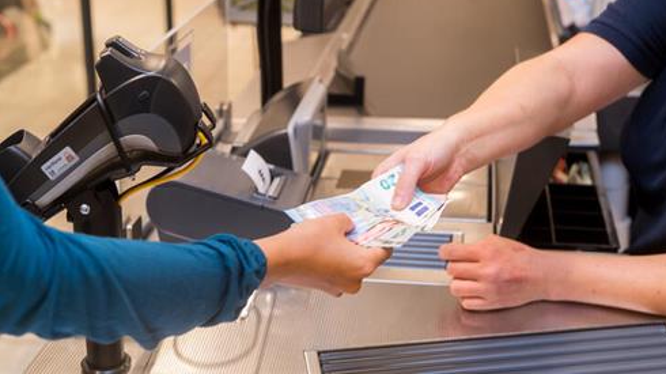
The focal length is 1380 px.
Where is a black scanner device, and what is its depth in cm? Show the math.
Location: (110, 132)
Endpoints: (10, 189), (195, 86)
Size in the image = √((195 - 10)² + (189 - 86)²) = 212 px
Actual size ≈ 20.0 cm
Depth = focal length · actual size / size in the image = 1380 · 20.0 / 212 = 130.2 cm
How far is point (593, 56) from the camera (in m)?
1.852
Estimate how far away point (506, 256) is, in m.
1.615
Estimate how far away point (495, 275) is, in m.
1.588
